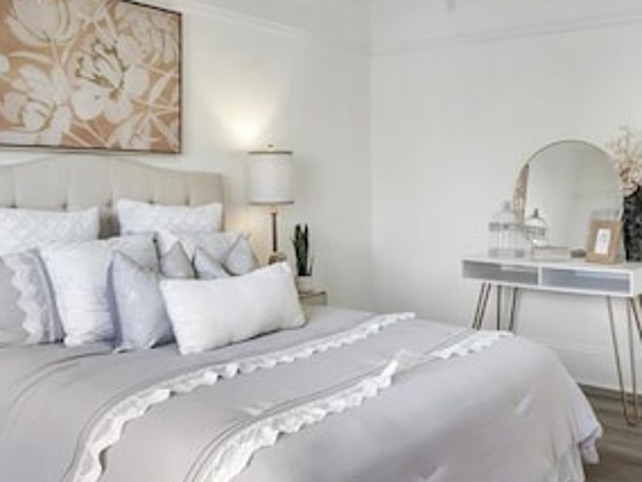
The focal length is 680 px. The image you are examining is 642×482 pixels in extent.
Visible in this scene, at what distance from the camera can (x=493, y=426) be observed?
2.05m

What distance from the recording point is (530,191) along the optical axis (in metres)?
4.11

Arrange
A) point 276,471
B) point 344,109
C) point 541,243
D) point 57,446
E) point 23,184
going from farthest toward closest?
point 344,109 → point 541,243 → point 23,184 → point 57,446 → point 276,471

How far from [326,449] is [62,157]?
2.16 metres

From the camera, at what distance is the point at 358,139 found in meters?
4.89

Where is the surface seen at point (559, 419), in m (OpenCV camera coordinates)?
(0.86, 0.64, 2.38)

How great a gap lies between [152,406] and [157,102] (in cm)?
213

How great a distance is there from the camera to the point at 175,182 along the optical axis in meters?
3.62

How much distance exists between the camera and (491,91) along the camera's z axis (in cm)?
431

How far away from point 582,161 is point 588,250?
55 cm

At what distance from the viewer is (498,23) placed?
423 centimetres

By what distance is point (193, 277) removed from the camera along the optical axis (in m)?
2.79

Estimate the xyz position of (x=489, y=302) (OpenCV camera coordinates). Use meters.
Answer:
(1.14, 0.40, 4.46)

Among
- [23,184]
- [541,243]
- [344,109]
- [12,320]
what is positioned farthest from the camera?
[344,109]

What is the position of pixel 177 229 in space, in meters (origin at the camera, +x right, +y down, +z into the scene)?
(-0.63, -0.06, 3.21)

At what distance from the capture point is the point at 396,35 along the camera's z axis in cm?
478

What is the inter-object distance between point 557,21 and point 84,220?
2.88 m

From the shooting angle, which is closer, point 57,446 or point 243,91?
point 57,446

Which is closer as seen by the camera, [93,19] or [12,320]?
[12,320]

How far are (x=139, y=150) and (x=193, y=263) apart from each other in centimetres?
99

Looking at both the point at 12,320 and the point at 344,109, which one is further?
the point at 344,109

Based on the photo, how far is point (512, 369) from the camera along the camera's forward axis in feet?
7.46

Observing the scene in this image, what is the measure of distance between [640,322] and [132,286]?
2.70m
